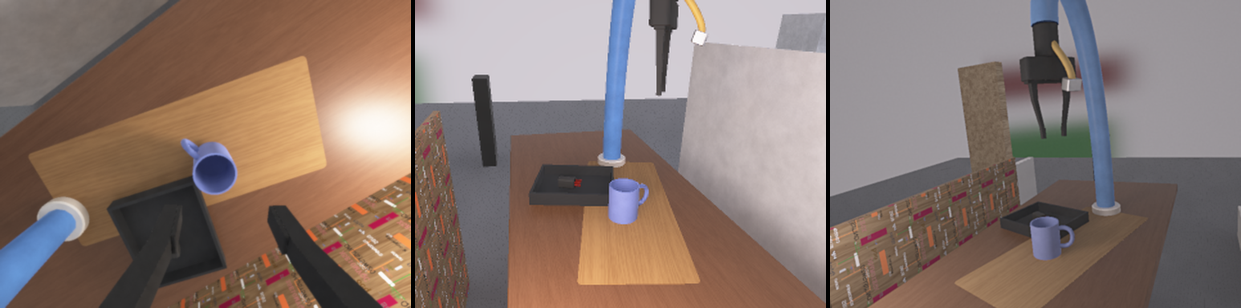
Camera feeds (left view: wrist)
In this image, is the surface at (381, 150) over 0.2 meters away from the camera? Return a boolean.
True
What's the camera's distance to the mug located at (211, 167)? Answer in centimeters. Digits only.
40.4
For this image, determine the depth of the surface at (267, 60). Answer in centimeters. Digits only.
36.1
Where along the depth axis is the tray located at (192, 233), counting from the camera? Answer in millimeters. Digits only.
444
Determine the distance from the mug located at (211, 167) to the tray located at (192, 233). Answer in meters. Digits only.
0.155
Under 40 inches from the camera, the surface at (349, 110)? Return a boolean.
True
